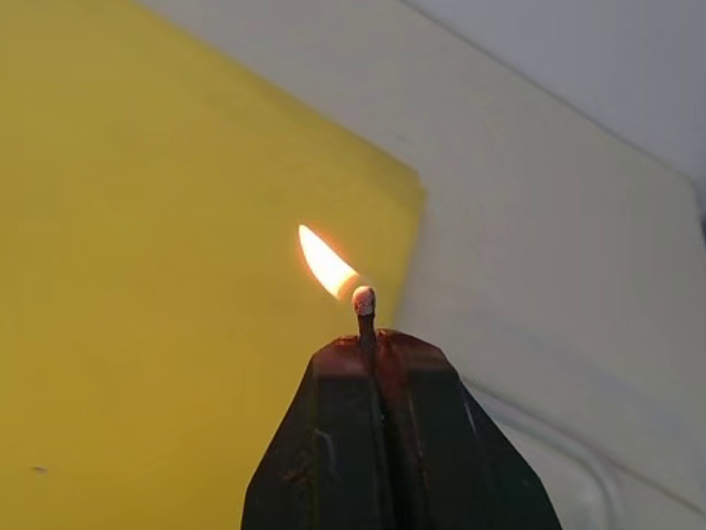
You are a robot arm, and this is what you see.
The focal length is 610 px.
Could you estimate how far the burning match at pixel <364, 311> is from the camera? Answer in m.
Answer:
0.11
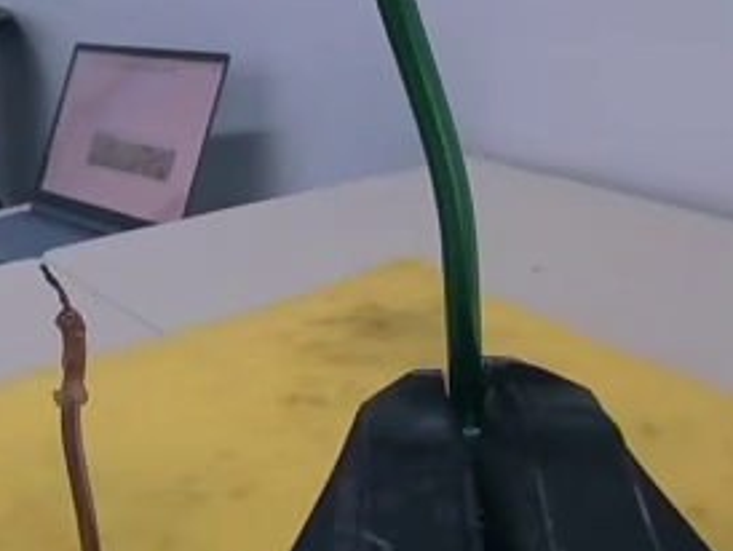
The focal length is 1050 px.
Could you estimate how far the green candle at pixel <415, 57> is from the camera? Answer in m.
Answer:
0.09
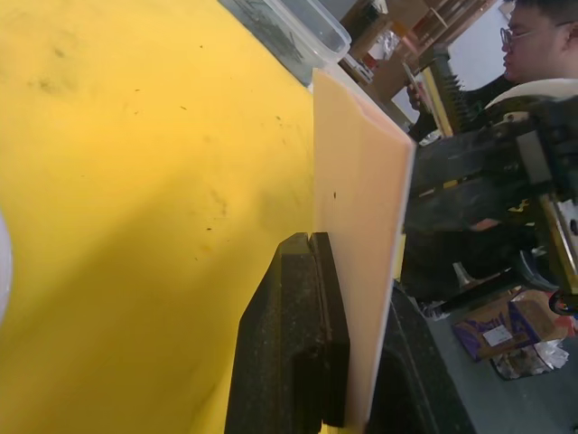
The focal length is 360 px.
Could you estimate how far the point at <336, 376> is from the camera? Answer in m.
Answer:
0.06
